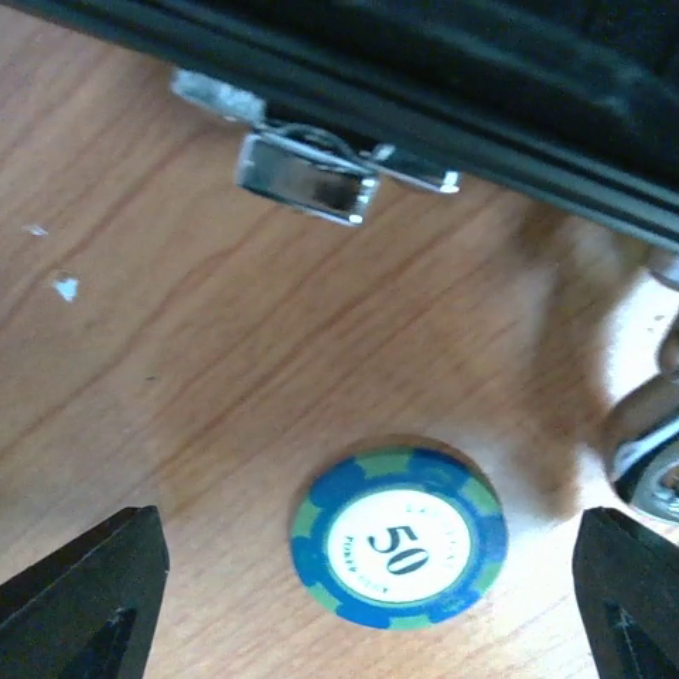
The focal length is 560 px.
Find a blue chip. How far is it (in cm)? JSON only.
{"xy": [398, 534], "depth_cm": 10.1}
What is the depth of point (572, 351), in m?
0.09
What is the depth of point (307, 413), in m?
0.10
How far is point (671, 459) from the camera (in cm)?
7.8
